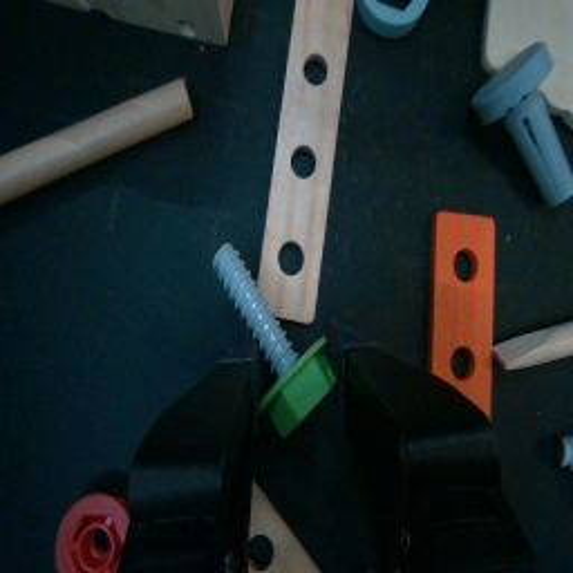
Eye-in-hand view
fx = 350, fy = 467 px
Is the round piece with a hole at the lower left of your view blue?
No, it is red.
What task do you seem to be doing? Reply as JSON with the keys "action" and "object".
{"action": "pick up", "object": "grey screw with a green head"}
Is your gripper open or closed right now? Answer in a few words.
Partly open, with a gap between the jaws.
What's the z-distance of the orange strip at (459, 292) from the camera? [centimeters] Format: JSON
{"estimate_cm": 13.1}
